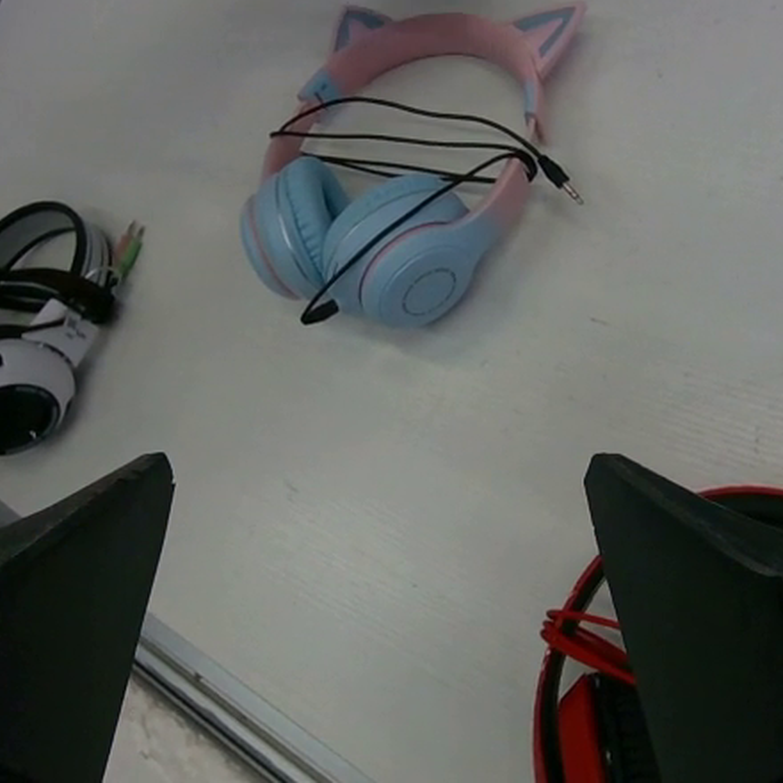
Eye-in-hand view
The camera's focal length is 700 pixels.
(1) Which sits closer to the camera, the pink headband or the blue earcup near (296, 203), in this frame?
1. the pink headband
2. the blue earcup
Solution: 2.
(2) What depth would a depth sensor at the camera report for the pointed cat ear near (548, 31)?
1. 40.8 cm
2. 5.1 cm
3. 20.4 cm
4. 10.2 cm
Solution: 1.
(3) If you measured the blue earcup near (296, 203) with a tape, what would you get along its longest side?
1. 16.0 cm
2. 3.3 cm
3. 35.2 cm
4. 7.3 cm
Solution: 4.
